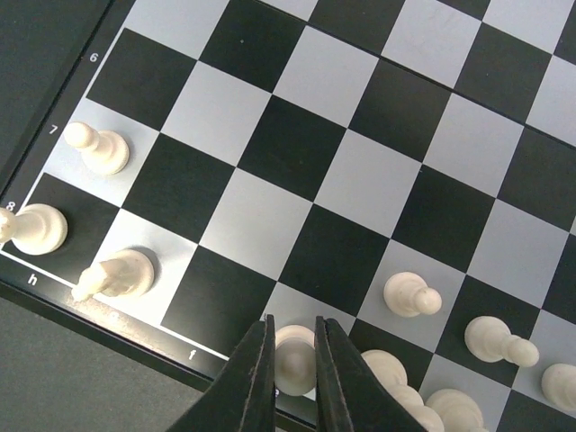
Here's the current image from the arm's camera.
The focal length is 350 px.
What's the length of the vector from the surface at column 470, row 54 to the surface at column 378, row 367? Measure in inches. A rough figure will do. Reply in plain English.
From the surface at column 470, row 54 to the surface at column 378, row 367 it is 5 in.
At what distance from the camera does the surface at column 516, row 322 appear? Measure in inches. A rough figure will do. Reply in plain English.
The surface at column 516, row 322 sits 5 in from the camera.
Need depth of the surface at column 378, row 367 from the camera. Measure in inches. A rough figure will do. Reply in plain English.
The depth of the surface at column 378, row 367 is 5 in.
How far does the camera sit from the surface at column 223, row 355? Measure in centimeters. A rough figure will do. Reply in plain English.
The surface at column 223, row 355 has a depth from the camera of 12 cm.
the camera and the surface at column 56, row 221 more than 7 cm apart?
Yes.
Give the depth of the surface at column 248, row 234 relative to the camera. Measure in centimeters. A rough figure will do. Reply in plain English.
The surface at column 248, row 234 is at a depth of 13 cm.
